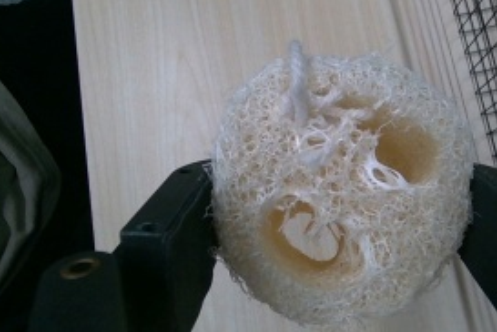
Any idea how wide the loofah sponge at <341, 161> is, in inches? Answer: 2.0 in
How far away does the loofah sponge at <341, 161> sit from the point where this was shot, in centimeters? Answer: 7.0 cm
